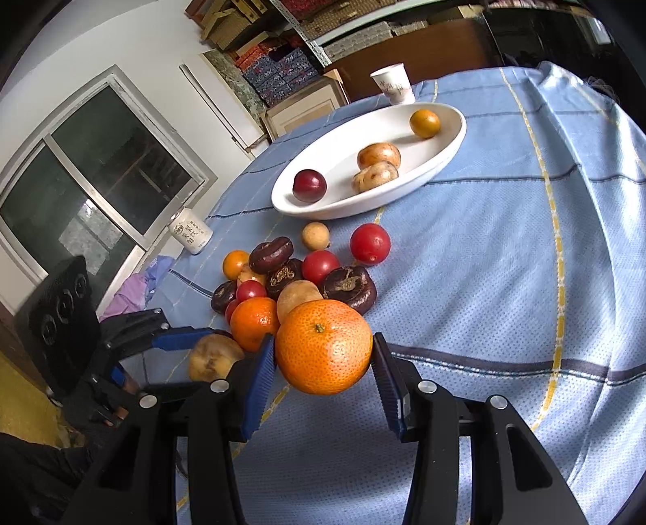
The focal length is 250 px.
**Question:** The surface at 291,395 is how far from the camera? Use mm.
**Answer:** 154

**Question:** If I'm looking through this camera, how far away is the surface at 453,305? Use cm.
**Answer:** 13.7

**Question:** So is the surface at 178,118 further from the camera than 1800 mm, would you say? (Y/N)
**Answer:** N

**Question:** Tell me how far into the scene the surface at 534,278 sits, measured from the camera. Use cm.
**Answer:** 11.2

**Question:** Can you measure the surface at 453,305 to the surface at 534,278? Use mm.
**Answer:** 58

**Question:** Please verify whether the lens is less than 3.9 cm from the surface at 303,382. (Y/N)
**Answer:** N

